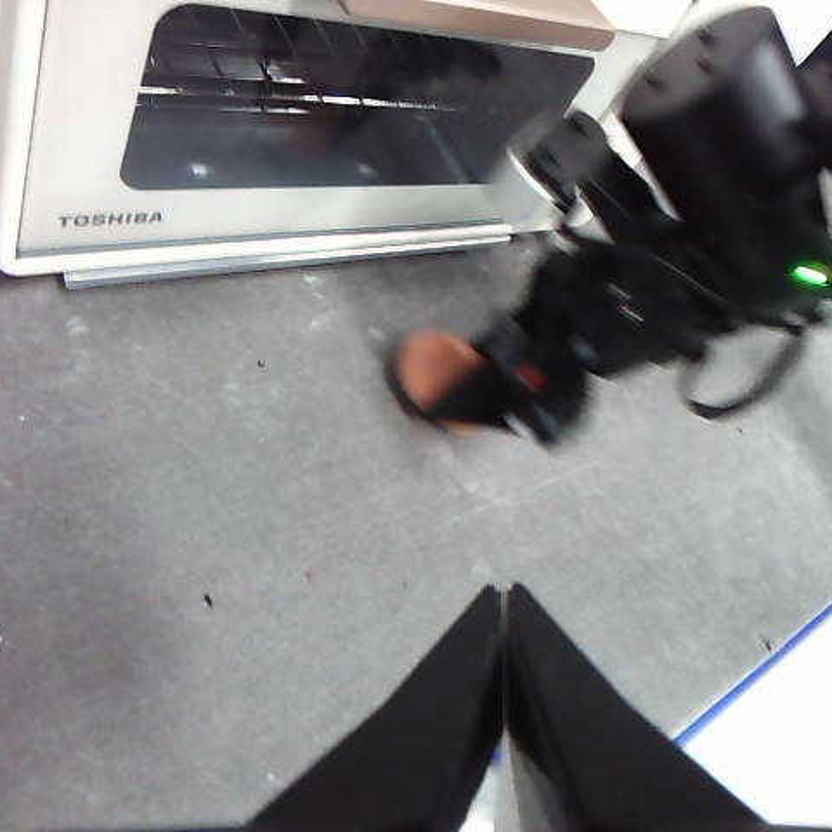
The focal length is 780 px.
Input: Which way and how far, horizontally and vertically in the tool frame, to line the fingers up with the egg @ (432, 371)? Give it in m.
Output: left by 0.039 / down by 0.051
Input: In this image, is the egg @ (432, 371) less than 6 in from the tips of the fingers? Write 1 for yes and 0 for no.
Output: 0
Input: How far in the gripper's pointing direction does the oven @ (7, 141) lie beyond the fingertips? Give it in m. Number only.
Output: 0.173
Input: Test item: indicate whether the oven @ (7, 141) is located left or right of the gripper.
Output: left
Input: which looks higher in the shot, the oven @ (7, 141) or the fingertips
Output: the oven @ (7, 141)
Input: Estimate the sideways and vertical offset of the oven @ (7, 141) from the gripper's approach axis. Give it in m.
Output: left by 0.166 / up by 0.065
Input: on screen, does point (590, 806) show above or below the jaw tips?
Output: below
